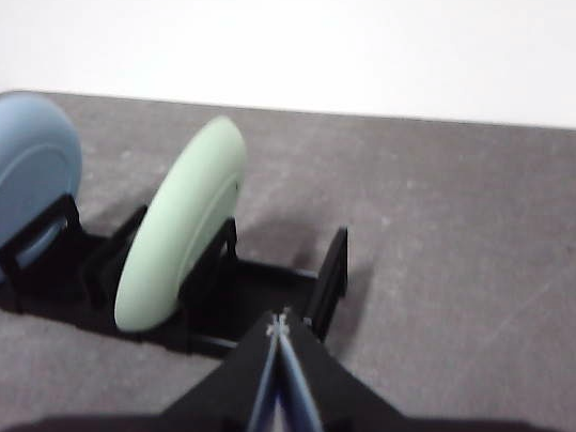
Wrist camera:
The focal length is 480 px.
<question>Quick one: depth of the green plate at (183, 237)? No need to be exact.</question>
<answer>335 millimetres</answer>
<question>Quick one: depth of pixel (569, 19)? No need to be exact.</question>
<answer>646 millimetres</answer>
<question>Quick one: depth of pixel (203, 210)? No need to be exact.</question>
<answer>347 millimetres</answer>
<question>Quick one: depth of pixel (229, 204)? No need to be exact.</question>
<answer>434 millimetres</answer>
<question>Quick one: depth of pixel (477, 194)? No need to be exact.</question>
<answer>591 millimetres</answer>
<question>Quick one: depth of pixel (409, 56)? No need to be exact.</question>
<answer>732 millimetres</answer>
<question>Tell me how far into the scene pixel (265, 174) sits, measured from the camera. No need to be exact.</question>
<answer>660 millimetres</answer>
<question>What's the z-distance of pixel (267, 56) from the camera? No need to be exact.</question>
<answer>798 millimetres</answer>
